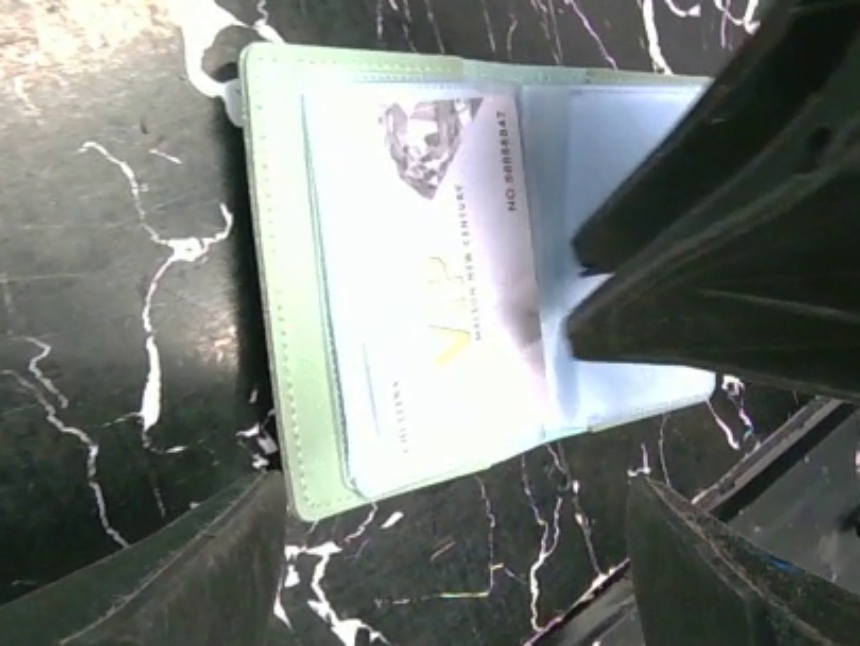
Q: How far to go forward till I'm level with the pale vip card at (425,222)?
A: It's 0.077 m.
